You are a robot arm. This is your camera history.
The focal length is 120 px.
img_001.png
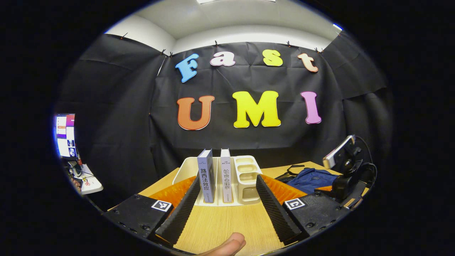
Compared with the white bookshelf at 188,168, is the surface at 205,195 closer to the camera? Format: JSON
{"estimate": true}
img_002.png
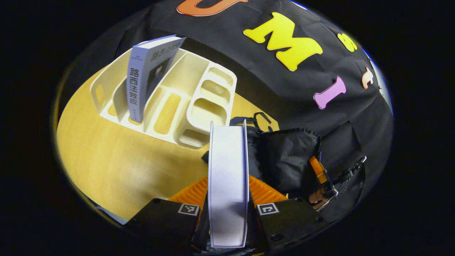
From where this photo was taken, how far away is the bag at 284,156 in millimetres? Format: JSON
{"estimate_mm": 360}
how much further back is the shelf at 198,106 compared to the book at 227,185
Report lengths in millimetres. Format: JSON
{"estimate_mm": 158}
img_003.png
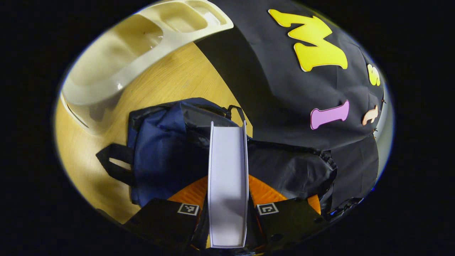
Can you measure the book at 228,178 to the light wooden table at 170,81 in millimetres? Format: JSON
{"estimate_mm": 267}
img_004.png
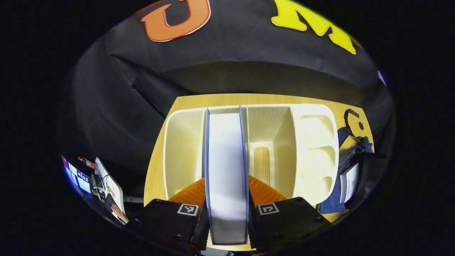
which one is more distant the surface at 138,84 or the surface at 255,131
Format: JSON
{"estimate": "surface at 138,84"}
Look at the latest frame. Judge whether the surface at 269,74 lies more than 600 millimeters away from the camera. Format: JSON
{"estimate": false}
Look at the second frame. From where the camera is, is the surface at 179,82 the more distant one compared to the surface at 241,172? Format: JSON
{"estimate": true}
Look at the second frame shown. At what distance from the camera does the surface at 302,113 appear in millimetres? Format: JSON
{"estimate_mm": 653}
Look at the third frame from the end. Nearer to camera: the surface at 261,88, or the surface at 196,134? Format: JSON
{"estimate": "surface at 196,134"}
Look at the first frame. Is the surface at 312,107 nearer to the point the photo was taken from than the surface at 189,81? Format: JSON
{"estimate": true}
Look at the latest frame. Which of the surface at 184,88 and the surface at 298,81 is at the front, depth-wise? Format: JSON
{"estimate": "surface at 298,81"}
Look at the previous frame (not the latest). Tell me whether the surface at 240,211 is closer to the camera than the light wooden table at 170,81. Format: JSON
{"estimate": true}
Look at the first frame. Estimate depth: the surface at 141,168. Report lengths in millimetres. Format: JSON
{"estimate_mm": 677}
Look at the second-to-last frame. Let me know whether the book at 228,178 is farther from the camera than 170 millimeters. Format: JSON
{"estimate": false}
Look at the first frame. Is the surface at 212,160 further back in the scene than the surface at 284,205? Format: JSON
{"estimate": true}
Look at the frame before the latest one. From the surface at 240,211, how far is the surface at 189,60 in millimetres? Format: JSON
{"estimate_mm": 421}
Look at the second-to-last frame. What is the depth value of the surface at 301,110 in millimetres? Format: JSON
{"estimate_mm": 474}
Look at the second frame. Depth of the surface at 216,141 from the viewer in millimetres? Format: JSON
{"estimate_mm": 119}
